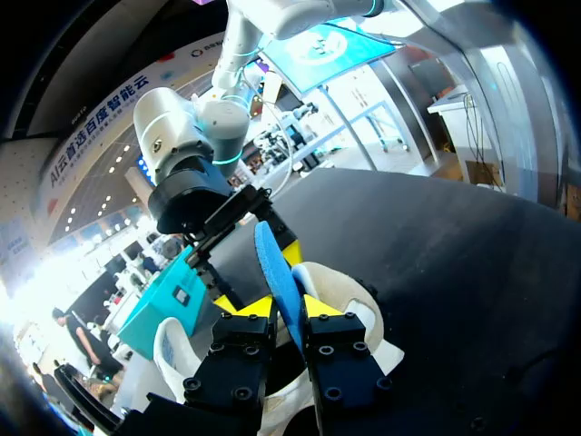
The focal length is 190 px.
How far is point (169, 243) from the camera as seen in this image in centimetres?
239.5

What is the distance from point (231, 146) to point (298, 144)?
2.968 metres

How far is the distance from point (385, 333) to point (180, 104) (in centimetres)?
40.8

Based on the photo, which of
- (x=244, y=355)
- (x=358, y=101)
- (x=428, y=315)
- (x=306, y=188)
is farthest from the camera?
(x=358, y=101)

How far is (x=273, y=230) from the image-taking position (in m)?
0.197

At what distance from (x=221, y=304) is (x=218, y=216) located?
0.340 feet

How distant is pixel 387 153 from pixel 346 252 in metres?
2.745

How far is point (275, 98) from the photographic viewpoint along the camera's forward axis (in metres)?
4.672

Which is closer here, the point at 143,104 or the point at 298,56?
the point at 143,104

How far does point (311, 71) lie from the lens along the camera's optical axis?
1097mm

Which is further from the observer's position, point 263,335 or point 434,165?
point 434,165

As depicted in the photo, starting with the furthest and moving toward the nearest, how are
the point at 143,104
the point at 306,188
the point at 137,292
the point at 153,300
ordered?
the point at 137,292
the point at 306,188
the point at 153,300
the point at 143,104

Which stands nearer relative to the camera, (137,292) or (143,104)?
(143,104)

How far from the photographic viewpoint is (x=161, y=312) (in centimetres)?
35.0

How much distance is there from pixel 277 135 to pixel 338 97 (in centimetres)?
170.8

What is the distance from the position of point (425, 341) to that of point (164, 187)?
0.887 feet

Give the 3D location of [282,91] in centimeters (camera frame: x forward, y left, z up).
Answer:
(437.7, 17.5, 358.1)

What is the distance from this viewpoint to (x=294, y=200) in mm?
752

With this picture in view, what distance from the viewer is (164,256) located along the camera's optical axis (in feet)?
7.791

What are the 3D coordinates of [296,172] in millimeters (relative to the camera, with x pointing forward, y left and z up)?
(4332, -166, 1157)

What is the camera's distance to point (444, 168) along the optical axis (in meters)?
1.288

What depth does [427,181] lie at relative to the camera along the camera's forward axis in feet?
0.966

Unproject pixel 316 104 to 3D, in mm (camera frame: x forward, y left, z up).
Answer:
(2471, -406, 1754)
